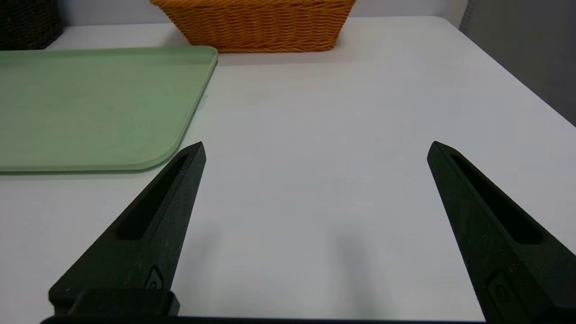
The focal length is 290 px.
**So how far away from us is the green tray @ [90, 104] in this picture? Roughly is fine.**
Close to 349 millimeters.

**How much distance lies between the point at [535, 27] and the green tray @ [90, 104], point to point? Roughly is fine.**
The distance is about 905 millimeters.

**What is the distance between the camera and the point at [477, 15]? Roughly is fine.**
The depth is 671 millimeters.

**What's the distance to the point at [284, 312] from the camera position? Roughly is fine.**
The depth is 172 millimeters.

**distance from camera to the point at [430, 72]? Roughly is fine.**
The camera is 388 millimeters from the point at [430, 72].

**How far is the point at [496, 224] from where the picture was taken? Roughly is fine.**
Maybe 76 millimeters.

**Seen from the camera, which is farther off, the point at [41, 265] or the point at [14, 125]?**
The point at [14, 125] is further.

**So how far away from us is the point at [535, 27] in this picture? Roughly is fine.**
Estimated at 671 millimeters.

